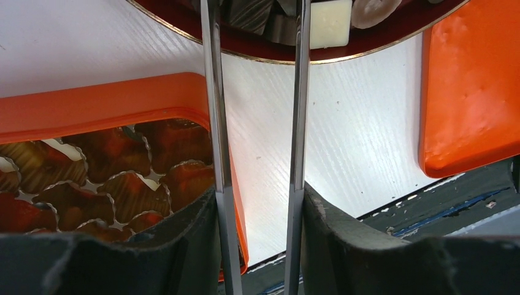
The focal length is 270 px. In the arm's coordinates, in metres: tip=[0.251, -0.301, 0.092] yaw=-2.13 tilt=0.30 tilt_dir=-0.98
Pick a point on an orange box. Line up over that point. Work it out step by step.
Orange box: at (62, 113)
Spot straight below the gripper: (248, 114)
Gap right in the picture: about -0.114 m
Gap up in the picture: about 0.028 m
Picture right, in the arm's axes = (cos(yaw), sin(yaw)) = (cos(-2.13), sin(-2.13)) = (-0.531, -0.848)
Picture up, in the arm's axes = (-sin(yaw), cos(yaw)) = (0.848, -0.531)
Move = gap right * picture right + gap up * picture up = -0.114 * (-0.531, -0.848) + 0.028 * (0.848, -0.531) = (0.084, 0.082) m
Target = tip + move = (0.251, -0.301) + (0.084, 0.082) = (0.335, -0.219) m
Length of the move = sqrt(0.084^2 + 0.082^2) = 0.117 m
Lined up before the move (within 0.02 m)? 0.117 >= 0.02, so no
